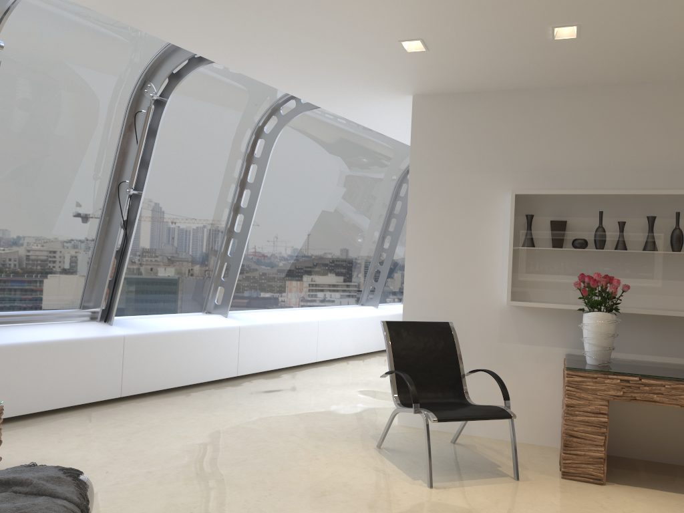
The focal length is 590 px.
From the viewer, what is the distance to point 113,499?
10.8ft

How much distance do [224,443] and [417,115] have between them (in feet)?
10.4

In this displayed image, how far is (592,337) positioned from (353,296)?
5.76 m

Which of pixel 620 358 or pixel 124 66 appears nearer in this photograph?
pixel 620 358

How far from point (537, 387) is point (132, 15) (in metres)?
4.04

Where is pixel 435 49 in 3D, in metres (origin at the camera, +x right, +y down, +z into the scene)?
(0.65, -1.44, 4.12)

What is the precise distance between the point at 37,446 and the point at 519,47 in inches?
170

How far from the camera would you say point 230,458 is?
4084 millimetres

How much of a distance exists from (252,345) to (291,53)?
3.71 m

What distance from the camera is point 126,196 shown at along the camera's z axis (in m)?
5.42

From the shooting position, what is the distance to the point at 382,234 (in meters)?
9.74

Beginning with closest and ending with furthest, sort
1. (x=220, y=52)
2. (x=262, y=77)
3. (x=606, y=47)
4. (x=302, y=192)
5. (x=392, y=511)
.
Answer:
(x=392, y=511), (x=606, y=47), (x=220, y=52), (x=262, y=77), (x=302, y=192)

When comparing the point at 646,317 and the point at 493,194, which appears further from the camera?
the point at 493,194

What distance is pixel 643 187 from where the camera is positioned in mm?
4567

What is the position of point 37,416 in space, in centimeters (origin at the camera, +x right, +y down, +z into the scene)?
(-252, 132, 490)

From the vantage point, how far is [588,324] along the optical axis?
13.5 ft

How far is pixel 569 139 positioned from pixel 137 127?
3742mm

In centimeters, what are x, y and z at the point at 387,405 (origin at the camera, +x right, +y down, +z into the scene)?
(46, 149, 592)

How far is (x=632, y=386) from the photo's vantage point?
386cm

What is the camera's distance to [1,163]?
467 centimetres

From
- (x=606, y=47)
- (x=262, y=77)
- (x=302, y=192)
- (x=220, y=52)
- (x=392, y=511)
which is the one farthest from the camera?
(x=302, y=192)

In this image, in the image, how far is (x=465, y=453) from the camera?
444 centimetres
